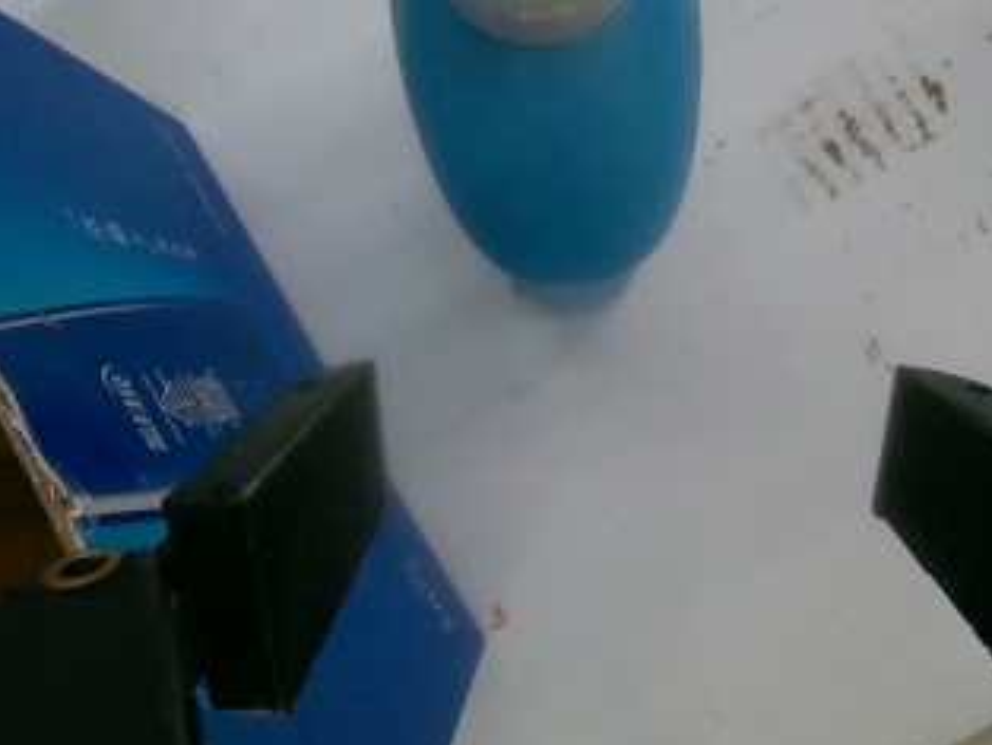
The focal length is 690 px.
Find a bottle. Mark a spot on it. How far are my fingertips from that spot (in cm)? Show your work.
Where the fingertips would meet: at (623, 426), depth ≈ 11.4 cm
Bottle: at (553, 134), depth ≈ 10.6 cm
Ahead = object depth − fingertip depth = 10.6 − 11.4 = -0.8 cm
Right of the fingertips ≈ -1.1 cm
Down from the fingertips ≈ -4.5 cm
Total distance = √(ahead² + right² + down²) = √((-0.8)² + (-1.1)² + (-4.5)²) = 4.7 cm
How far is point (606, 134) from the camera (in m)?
0.107
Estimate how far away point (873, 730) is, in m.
0.286
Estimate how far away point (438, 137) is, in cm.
11.4
